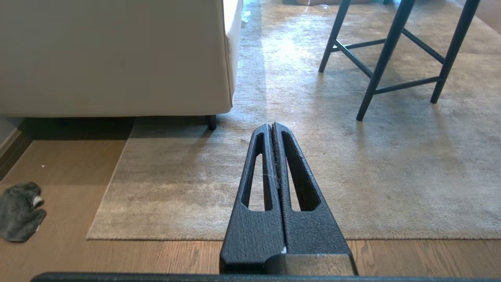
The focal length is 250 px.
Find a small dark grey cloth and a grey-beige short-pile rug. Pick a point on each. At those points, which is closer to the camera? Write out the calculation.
Small dark grey cloth: at (21, 218), depth ≈ 76.9 cm
Grey-beige short-pile rug: at (406, 165), depth ≈ 90.4 cm
Depths: 76.9 < 90.4
Closer to the camera: small dark grey cloth
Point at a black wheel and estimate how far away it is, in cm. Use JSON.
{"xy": [213, 120], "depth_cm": 101.2}
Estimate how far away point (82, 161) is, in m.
0.950
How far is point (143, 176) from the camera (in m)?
0.890
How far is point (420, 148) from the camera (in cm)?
95.3
